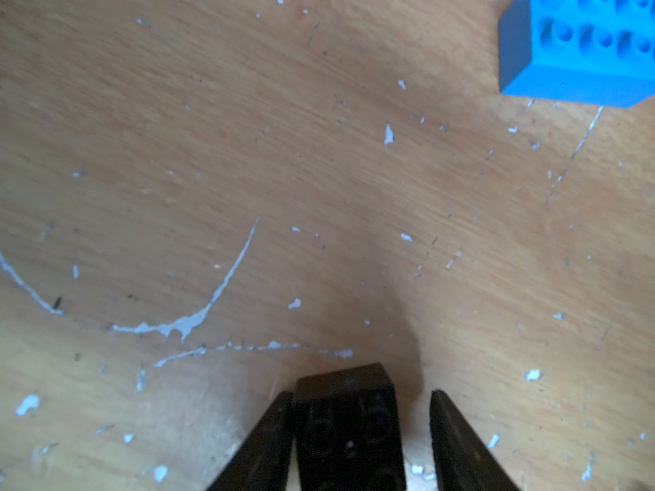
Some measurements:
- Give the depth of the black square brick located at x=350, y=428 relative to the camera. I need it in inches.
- The camera is separated from the black square brick located at x=350, y=428 by 3.1 inches.
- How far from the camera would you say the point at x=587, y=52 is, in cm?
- The camera is separated from the point at x=587, y=52 by 8.9 centimetres.
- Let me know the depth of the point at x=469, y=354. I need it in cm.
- In camera coordinates, the point at x=469, y=354 has a depth of 10.2 centimetres.
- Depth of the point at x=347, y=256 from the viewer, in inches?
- Relative to the camera, the point at x=347, y=256 sits at a depth of 4.0 inches.
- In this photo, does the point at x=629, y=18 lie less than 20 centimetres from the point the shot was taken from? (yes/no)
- Yes
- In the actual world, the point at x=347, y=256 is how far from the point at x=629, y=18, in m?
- From the point at x=347, y=256 to the point at x=629, y=18 it is 0.134 metres.
